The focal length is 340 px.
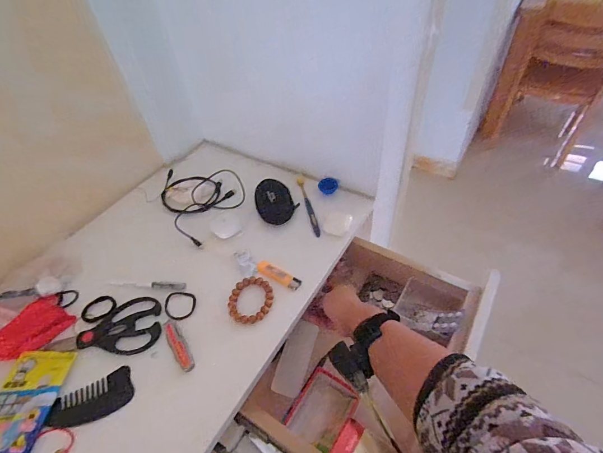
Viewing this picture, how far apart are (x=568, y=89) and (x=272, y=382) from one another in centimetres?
261.1

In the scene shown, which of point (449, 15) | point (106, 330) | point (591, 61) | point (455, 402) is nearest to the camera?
point (455, 402)

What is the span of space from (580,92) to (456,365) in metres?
2.60

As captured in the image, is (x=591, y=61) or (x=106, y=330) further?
(x=591, y=61)

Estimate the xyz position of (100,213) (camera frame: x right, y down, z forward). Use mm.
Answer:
(-429, -27, 726)

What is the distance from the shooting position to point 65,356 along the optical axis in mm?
511

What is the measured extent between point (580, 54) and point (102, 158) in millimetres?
2481

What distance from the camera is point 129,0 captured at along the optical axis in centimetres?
62.3

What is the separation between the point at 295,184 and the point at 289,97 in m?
0.19

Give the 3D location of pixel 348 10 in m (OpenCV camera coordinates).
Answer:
(0.085, -0.389, 0.612)

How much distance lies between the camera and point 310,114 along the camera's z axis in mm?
733

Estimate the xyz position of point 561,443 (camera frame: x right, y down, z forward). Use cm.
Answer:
(17.8, 14.8, 23.3)

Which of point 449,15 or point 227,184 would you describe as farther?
point 449,15

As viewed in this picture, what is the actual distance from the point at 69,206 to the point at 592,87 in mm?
2751

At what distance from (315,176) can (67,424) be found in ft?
1.94

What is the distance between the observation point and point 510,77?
89.19 inches

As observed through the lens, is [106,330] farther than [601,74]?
No

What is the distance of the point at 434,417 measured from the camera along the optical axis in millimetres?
318

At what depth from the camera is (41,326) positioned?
54.1cm

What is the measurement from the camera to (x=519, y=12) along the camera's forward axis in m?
2.05

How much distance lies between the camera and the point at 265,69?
72.9cm

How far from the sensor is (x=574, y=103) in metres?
2.22

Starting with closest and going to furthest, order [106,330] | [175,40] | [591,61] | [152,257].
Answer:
[106,330], [152,257], [175,40], [591,61]
